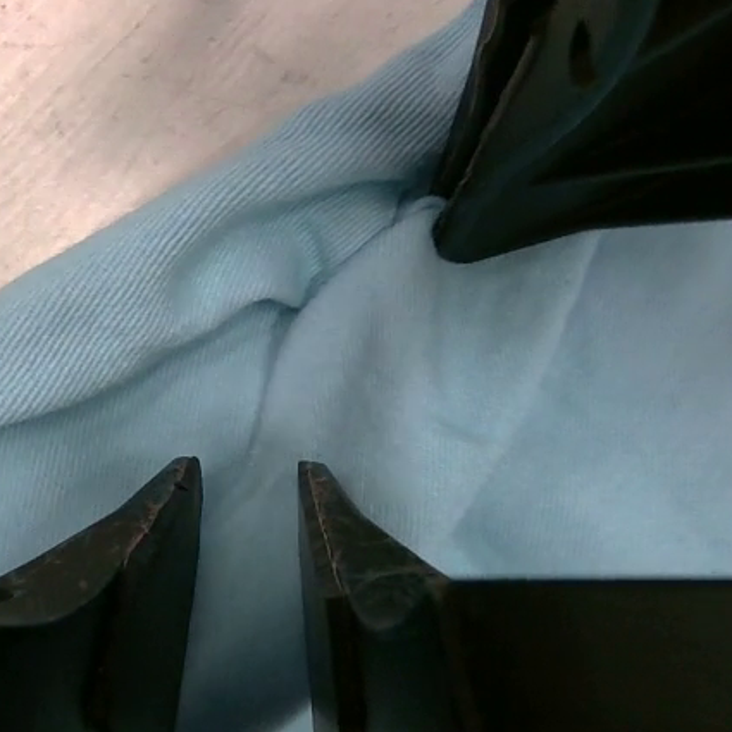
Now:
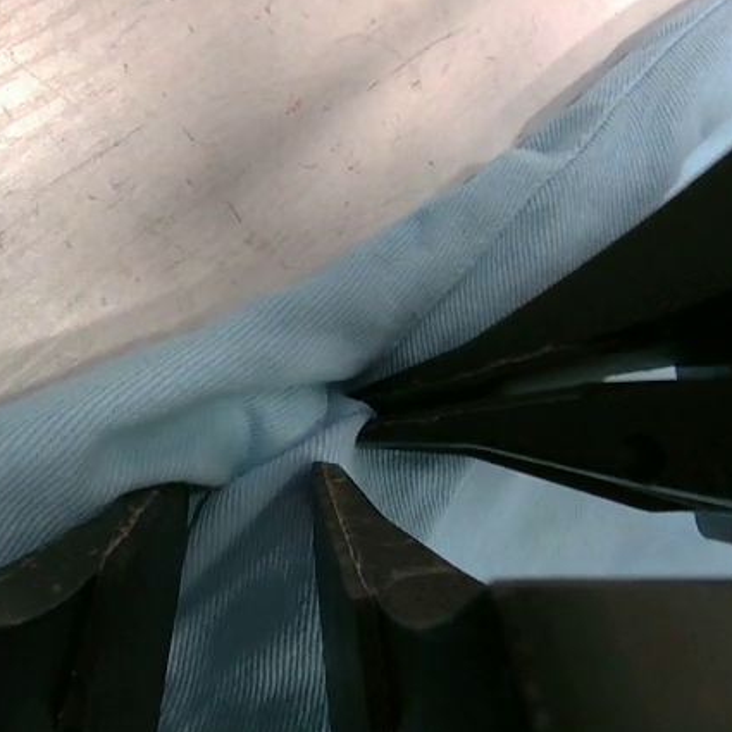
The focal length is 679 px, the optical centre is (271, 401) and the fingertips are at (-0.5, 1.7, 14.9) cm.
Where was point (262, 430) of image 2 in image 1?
[323, 240]
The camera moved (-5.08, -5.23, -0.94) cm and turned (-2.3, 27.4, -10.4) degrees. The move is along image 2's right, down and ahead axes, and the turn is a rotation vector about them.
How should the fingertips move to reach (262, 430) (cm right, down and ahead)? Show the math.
Same point in image 1: (323, 240)
Lens distortion: small
Without the rotation = (323, 240) rotated by (2.3, -27.4, 10.4) degrees = (18, 179)
Parallax in y = 179 - 430 = -251 px
Pixels from centre = 179 - 401 = -222 px
Depth = (focal length · move down - pixels from centre · move ahead) / parallax = (679 · (-5.23) - (-222) · (-0.94)) / (-251) = (-3551.17 - 208.68) / (-251) = -3759.85 / (-251) = 15.0 cm
Right of the camera = (x - centre x) · depth / focal length = (262 - 271) · 15.0 / 679 = -0.2 cm
Down from the camera = (y - centre y) · depth / focal length = (430 - 401) · 15.0 / 679 = 0.6 cm
Offset = (right, down, depth) - fingertips = (-0.2, 0.6, 15.0) - (-0.5, 1.7, 14.9) = (0.3, -1.1, 0.1) cm
Is that point where the fingertips would close? maybe
